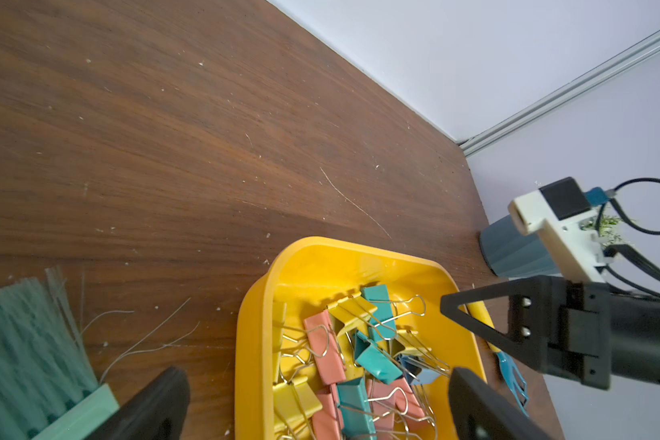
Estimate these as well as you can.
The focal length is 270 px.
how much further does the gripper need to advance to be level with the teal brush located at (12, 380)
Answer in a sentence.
Depth-wise, along the approach, the teal brush located at (12, 380) lies in front of the fingers by 0.017 meters.

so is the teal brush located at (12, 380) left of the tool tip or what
yes

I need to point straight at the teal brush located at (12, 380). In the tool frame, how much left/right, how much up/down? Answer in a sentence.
To line the gripper up with the teal brush located at (12, 380) in its own frame, it should move 0.139 meters to the left and 0.030 meters down.

